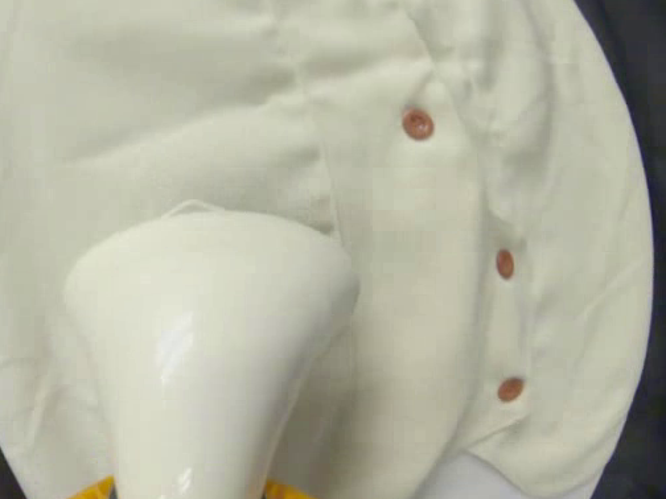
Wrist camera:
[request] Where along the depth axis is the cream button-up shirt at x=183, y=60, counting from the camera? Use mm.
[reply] 152
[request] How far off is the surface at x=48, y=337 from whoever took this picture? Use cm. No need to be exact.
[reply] 14
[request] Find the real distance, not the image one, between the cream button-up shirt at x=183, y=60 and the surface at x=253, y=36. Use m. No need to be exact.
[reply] 0.03
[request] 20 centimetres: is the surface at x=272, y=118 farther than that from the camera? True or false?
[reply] False
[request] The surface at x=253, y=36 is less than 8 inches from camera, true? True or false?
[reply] True
